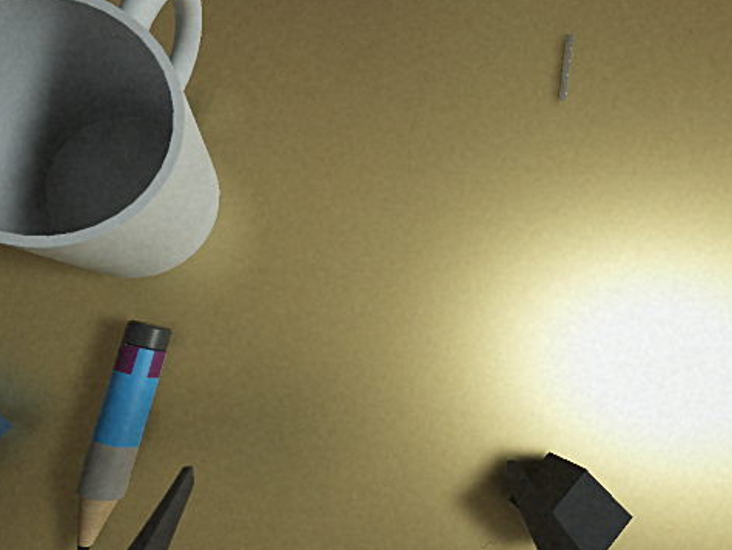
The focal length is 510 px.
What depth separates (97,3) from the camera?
0.466ft

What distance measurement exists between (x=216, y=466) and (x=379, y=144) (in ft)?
0.535

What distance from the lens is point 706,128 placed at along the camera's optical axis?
0.276 metres

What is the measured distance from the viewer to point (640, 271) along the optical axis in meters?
0.260

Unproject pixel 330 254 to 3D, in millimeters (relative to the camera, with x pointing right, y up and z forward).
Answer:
(-16, 9, 234)

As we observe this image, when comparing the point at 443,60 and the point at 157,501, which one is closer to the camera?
the point at 157,501

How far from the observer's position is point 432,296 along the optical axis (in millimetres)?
240

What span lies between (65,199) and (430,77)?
0.176 meters

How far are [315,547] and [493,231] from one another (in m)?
0.166

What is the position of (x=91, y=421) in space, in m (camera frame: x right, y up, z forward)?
(-0.114, -0.061, 0.209)

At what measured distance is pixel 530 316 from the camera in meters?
0.248

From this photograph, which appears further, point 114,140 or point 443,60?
point 443,60

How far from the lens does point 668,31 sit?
0.911ft

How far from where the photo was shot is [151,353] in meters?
0.201

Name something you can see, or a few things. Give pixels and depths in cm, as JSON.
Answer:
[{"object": "block", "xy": [580, 504], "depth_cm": 21.1}, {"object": "marker", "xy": [119, 427], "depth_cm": 19.5}, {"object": "mug", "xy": [85, 128], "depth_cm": 21.7}]

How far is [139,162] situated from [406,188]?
120 millimetres

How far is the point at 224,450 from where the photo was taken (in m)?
0.217

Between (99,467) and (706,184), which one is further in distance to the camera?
(706,184)
